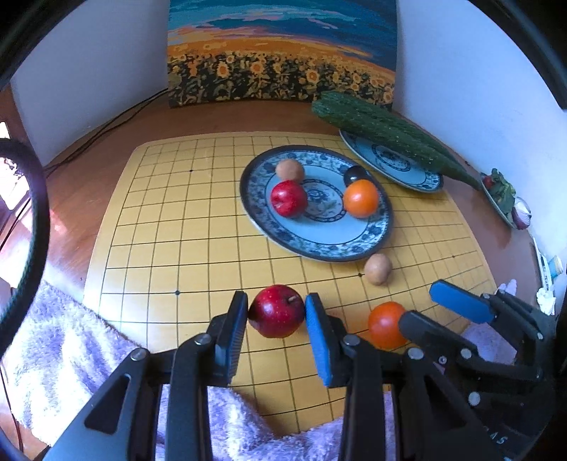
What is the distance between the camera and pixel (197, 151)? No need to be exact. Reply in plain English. About 23 centimeters from the camera.
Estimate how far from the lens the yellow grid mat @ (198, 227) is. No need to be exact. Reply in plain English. About 17 centimeters.
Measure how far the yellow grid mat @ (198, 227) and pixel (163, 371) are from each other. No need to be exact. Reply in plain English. 13 centimeters
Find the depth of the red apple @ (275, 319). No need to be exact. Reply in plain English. That's 11 centimeters.
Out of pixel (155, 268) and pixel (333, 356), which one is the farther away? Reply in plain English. Pixel (155, 268) lies farther out.
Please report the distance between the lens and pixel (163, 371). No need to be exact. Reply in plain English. I'd say 6 centimeters.
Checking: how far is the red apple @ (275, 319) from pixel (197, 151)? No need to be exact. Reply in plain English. That's roughly 21 centimeters.
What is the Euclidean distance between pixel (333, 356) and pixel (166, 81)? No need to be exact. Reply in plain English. Around 51 centimeters.
